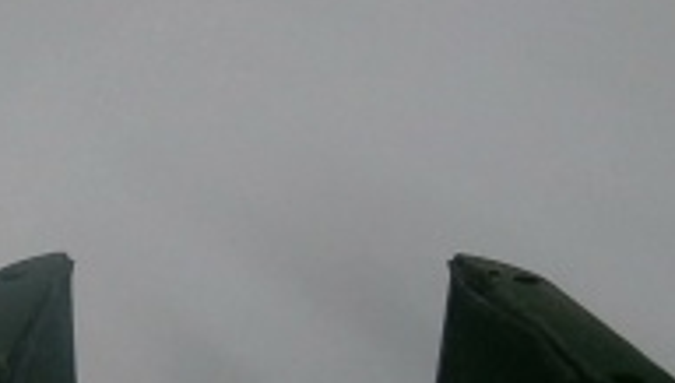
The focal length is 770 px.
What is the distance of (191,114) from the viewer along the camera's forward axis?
0.651ft

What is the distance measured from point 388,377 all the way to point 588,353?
72 mm

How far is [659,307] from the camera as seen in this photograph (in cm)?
15.6

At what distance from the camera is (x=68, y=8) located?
232mm

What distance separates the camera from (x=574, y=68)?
0.651 feet

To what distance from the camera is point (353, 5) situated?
221 millimetres

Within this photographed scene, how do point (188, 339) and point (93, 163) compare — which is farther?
point (93, 163)

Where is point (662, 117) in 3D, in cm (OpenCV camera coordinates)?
(7.0, -1.5, 18.7)

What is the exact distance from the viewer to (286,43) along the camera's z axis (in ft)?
0.698

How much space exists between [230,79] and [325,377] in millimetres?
91

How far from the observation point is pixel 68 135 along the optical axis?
19.7cm

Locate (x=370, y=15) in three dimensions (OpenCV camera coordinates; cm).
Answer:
(0.8, -4.7, 21.7)

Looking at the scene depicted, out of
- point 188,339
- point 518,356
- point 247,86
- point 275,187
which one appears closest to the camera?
point 518,356

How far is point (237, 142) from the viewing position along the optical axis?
0.191m

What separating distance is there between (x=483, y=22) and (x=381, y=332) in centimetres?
9.5

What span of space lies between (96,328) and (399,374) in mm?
65

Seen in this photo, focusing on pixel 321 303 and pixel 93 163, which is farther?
pixel 93 163

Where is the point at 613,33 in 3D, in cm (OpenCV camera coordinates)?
(6.5, -3.7, 20.6)

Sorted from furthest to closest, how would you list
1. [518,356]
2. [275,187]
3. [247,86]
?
[247,86]
[275,187]
[518,356]

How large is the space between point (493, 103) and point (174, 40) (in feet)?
0.291

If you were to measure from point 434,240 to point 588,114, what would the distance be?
4.9 centimetres

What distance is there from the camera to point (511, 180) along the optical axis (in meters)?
0.178

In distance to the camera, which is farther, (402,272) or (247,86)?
(247,86)
